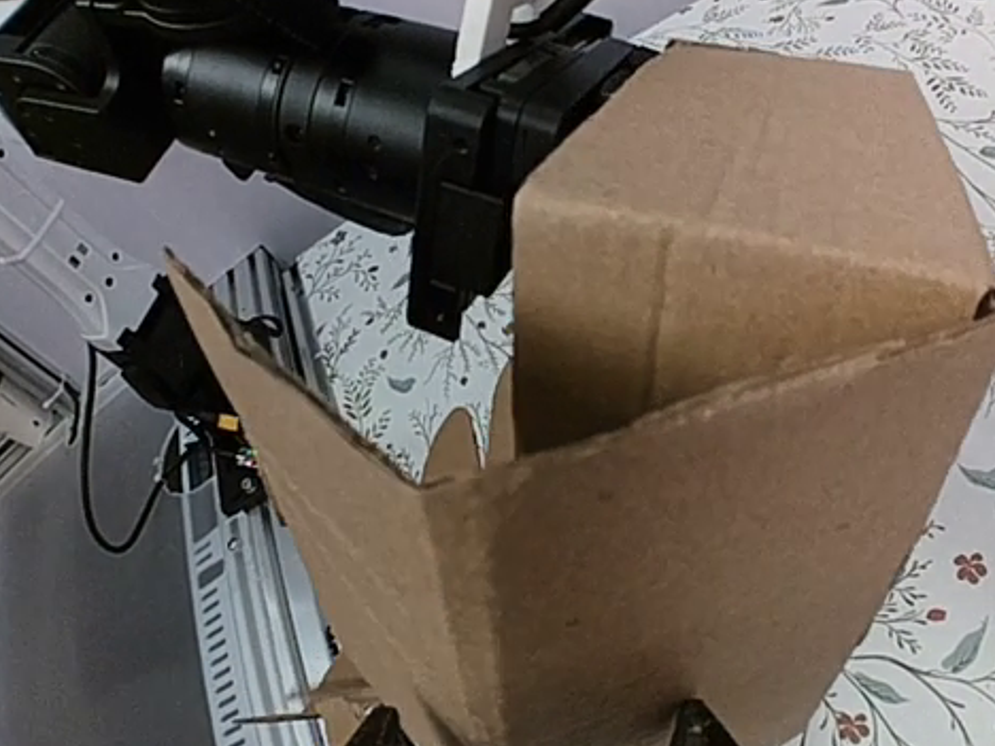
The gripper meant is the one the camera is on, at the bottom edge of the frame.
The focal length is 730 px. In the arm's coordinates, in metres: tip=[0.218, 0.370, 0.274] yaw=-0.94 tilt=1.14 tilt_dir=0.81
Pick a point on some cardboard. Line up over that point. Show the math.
Cardboard: pixel (762, 330)
Where the gripper would land: (534, 737)
Offset right in the image ~ 0.041 m
Offset up in the image ~ 0.036 m
Image right, in the arm's axes = (cos(yaw), sin(yaw)) = (cos(-0.94), sin(-0.94)) = (0.590, -0.808)
Image up, in the arm's axes = (-sin(yaw), cos(yaw)) = (0.808, 0.590)
Move = offset right * image right + offset up * image up = 0.041 * (0.590, -0.808) + 0.036 * (0.808, 0.590) = (0.053, -0.012) m
Goal = tip + move = (0.218, 0.370) + (0.053, -0.012) = (0.271, 0.358) m
Length of the move = sqrt(0.053**2 + (-0.012)**2) = 0.054 m
Already lined up (within 0.02 m)? 0.054 >= 0.02, so no
